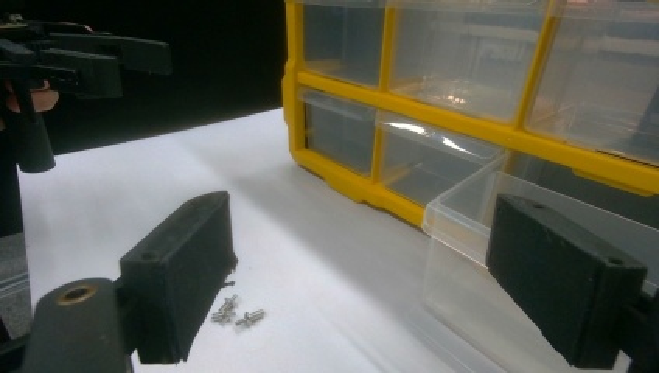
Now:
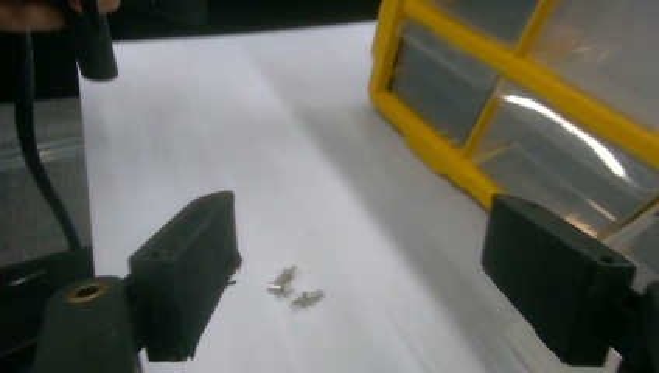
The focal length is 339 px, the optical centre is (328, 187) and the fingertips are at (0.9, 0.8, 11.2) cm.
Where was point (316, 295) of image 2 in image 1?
[257, 314]
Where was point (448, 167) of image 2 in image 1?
[364, 193]
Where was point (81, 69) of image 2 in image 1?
[20, 166]
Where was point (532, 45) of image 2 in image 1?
[389, 82]
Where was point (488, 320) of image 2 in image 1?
[418, 303]
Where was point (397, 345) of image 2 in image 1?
[337, 340]
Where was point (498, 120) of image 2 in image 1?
[390, 144]
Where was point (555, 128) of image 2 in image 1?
[434, 139]
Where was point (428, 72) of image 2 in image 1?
[338, 129]
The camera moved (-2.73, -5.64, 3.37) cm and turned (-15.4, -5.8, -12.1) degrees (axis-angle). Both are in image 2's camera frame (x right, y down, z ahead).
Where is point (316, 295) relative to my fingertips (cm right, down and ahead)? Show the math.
Match in image 1: (257, 314)
Lens distortion: small
Corrected for the turn = (257, 314) rotated by (15.4, 5.8, 12.1) degrees = (281, 204)
Disparity in y = 204 - 295 = -91 px
Pixels from centre = 204 - 187 = 17 px
Depth = (focal length × move down - pixels from centre × move ahead) / disparity = (339 × (-5.64) - 17 × 3.37) / (-91) = (-1911.96 - 57.29) / (-91) = -1969.25 / (-91) = 21.6 cm
Right of the camera = (x - centre x) × depth / focal length = (316 - 328) × 21.6 / 339 = -0.8 cm
Down from the camera = (y - centre y) × depth / focal length = (295 - 187) × 21.6 / 339 = 6.9 cm
From the fingertips = (right, down, depth) - fingertips = (-0.8, 6.9, 21.6) - (0.9, 0.8, 11.2) = (-1.7, 6.1, 10.4) cm
Between the fingers? no
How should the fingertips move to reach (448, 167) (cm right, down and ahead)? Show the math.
Match in image 1: (364, 193)
Lens distortion: small
Corrected for the turn = (364, 193) rotated by (15.4, 5.8, 12.1) degrees = (408, 112)
Disparity in y = 112 - 167 = -55 px
Pixels from centre = 112 - 187 = -75 px
Depth = (focal length × move down - pixels from centre × move ahead) / disparity = (339 × (-5.64) - (-75) × 3.37) / (-55) = (-1911.96 - (-252.75)) / (-55) = -1659.21 / (-55) = 30.2 cm
Right of the camera = (x - centre x) × depth / focal length = (448 - 328) × 30.2 / 339 = 10.7 cm
Down from the camera = (y - centre y) × depth / focal length = (167 - 187) × 30.2 / 339 = -1.8 cm
From the fingertips = (right, down, depth) - fingertips = (10.7, -1.8, 30.2) - (0.9, 0.8, 11.2) = (9.8, -2.6, 19.0) cm
Between the fingers? no
